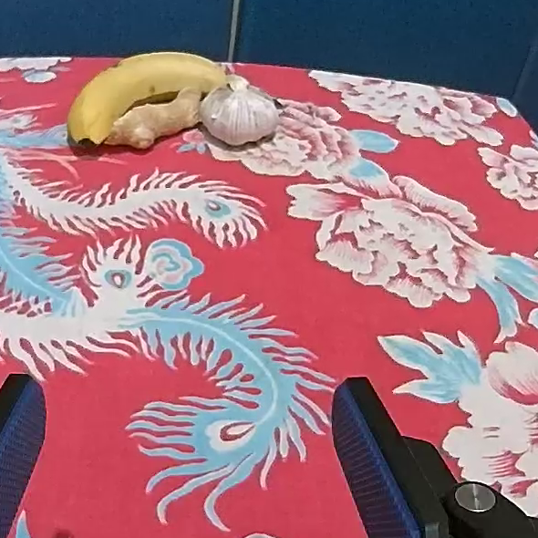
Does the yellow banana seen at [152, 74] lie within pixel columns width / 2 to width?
no
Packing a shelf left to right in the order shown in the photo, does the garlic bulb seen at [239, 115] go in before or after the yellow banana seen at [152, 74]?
after
